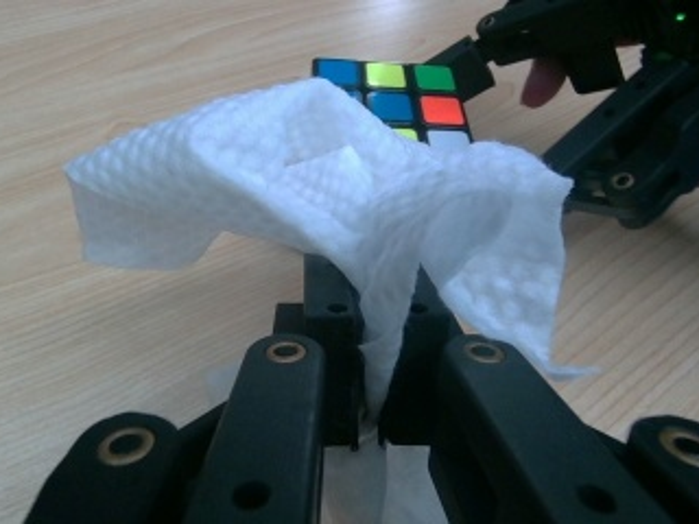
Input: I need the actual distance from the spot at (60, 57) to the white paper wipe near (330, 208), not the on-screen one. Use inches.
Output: 9.9 in
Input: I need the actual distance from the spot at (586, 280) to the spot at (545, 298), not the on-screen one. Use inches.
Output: 5.2 in
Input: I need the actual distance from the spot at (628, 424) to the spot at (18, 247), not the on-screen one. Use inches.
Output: 9.5 in
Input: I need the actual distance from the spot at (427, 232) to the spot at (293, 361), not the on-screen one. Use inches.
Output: 1.3 in
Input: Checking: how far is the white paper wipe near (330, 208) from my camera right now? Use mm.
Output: 97 mm
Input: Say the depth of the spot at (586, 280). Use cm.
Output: 21.4 cm
